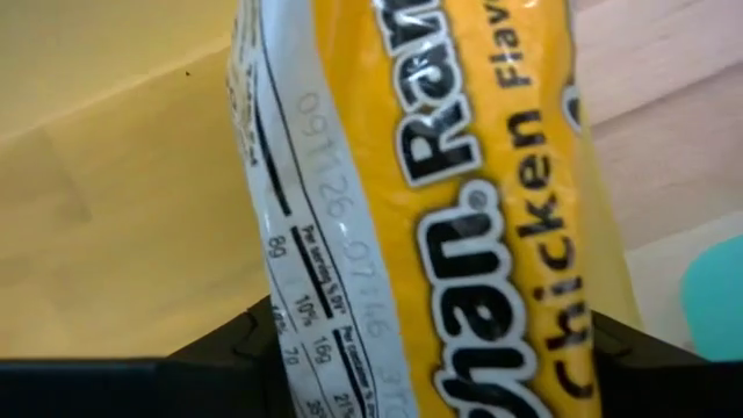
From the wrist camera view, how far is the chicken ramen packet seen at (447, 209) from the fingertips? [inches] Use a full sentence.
The separation between the fingertips and the chicken ramen packet seen at (447, 209) measures 2.6 in.
